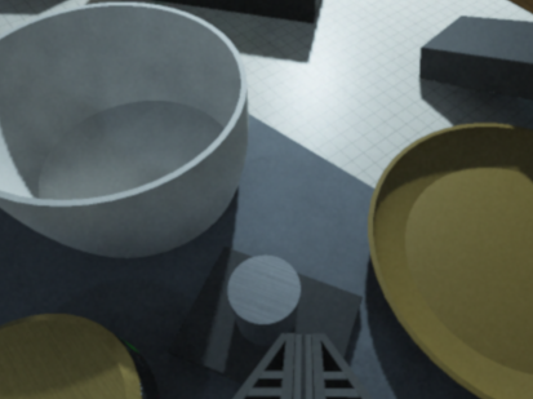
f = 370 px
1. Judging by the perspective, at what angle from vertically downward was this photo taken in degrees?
roughly 34°
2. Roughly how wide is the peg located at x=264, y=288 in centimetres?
roughly 2.9 centimetres
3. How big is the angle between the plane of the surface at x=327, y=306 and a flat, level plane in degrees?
roughly 0°
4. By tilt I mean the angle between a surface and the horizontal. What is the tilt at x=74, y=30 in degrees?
roughly 89°
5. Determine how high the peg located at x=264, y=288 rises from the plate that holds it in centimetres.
roughly 3.6 centimetres
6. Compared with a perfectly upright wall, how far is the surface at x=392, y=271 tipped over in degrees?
roughly 61°
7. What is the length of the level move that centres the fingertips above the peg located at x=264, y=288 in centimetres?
roughly 3.0 centimetres
